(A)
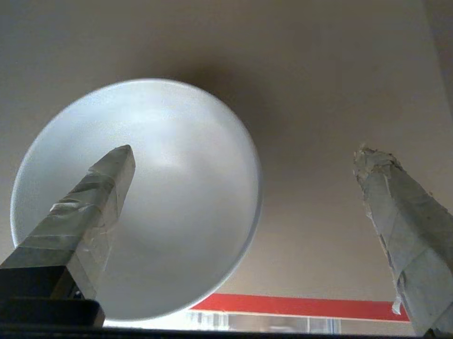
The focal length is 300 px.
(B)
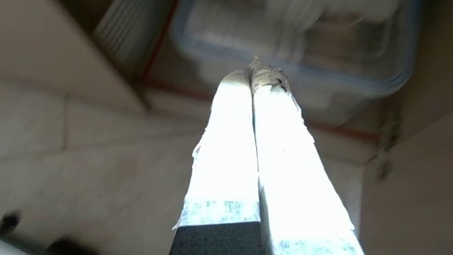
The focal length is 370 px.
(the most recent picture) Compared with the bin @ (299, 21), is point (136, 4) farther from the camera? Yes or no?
yes
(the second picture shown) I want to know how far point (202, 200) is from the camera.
From the lens, point (202, 200) is about 8.2 cm away.
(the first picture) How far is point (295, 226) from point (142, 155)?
The straight-line distance between point (295, 226) and point (142, 155) is 10.7 cm.
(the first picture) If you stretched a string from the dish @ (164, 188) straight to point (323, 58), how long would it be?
The dish @ (164, 188) and point (323, 58) sit about 15.8 cm from each other.
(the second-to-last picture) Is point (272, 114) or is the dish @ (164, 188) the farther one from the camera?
Ranking point (272, 114) and the dish @ (164, 188) by depth, the farther comes out as point (272, 114).
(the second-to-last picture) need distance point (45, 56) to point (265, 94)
Measured point to point, point (45, 56) and point (265, 94) are 18.1 cm apart.
